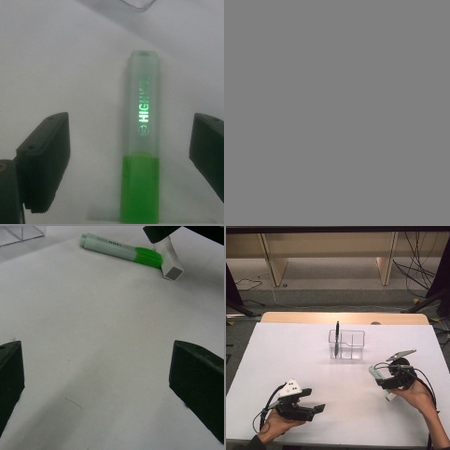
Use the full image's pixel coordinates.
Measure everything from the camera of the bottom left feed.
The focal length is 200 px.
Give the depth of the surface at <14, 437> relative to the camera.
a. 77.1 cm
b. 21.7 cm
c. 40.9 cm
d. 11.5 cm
d. 11.5 cm
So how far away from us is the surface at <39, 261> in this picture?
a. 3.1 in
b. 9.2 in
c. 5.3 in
b. 9.2 in
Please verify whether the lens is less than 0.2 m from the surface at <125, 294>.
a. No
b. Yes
a. No
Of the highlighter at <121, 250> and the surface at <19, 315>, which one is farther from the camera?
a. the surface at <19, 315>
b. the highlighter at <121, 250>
b. the highlighter at <121, 250>
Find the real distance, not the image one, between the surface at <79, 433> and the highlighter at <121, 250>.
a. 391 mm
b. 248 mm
b. 248 mm
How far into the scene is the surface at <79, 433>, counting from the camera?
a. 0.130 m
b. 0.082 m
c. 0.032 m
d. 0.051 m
a. 0.130 m
